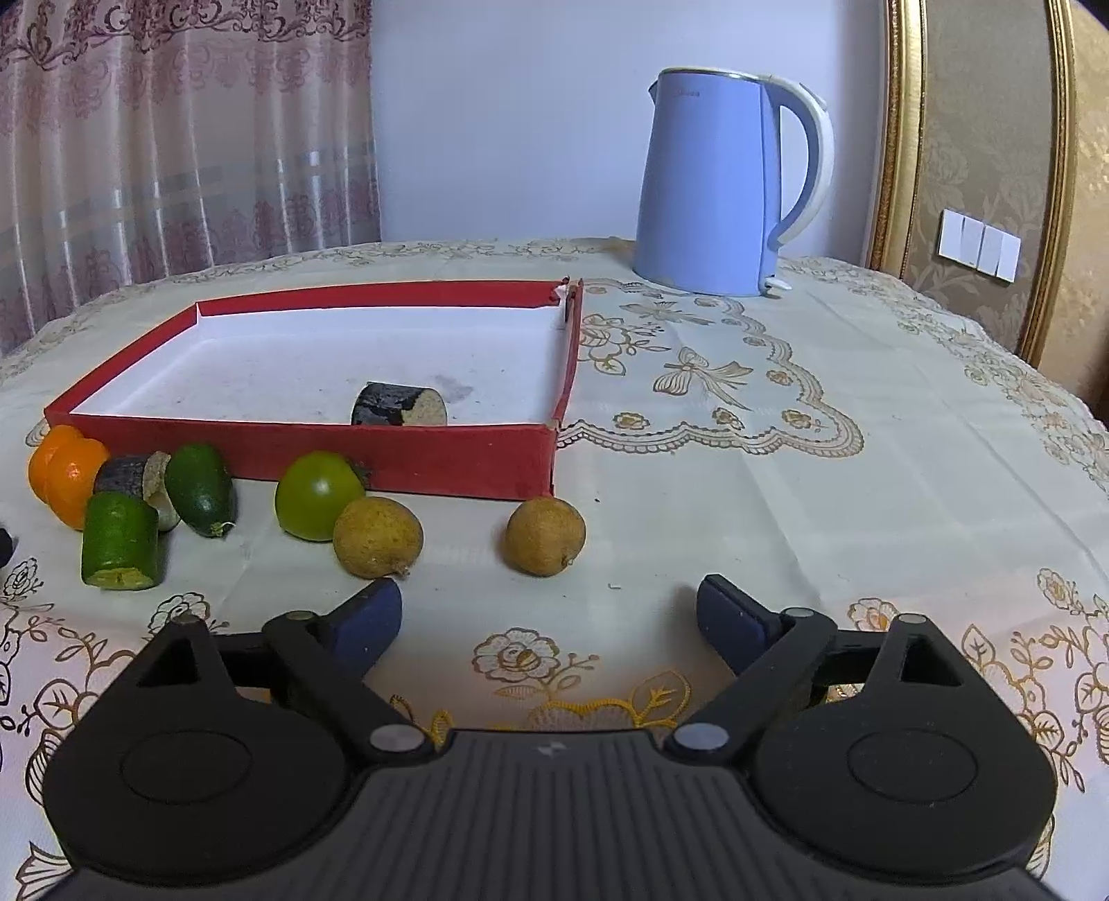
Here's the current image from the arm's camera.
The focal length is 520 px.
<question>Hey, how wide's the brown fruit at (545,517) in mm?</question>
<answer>25</answer>
